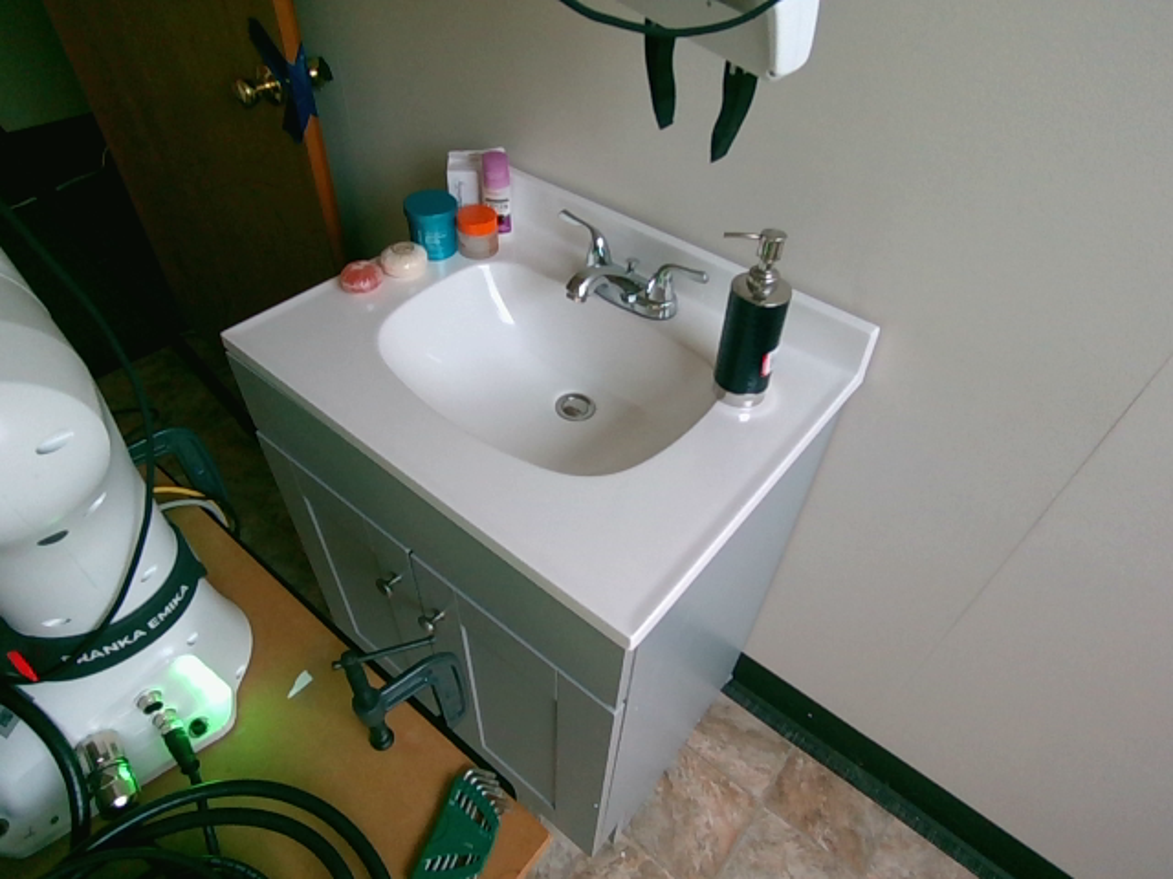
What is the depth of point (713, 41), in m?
0.564
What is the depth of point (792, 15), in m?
0.501
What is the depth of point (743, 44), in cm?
54.2
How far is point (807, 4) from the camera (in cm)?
50.4
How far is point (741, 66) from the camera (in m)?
0.563
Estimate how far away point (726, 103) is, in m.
0.595
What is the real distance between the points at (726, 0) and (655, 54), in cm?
11.1
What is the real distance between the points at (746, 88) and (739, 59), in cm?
3.1
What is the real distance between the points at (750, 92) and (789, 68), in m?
0.060
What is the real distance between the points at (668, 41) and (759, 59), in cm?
12.3
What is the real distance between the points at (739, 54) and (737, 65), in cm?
1.6
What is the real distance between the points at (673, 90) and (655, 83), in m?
0.021
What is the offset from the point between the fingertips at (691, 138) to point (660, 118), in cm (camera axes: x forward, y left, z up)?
1.1, 2.8, 2.4
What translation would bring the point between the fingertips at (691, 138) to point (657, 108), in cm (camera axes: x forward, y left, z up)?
0.3, 3.2, 2.8
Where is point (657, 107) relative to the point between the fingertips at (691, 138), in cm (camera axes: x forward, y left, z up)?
0.1, 3.2, 3.0
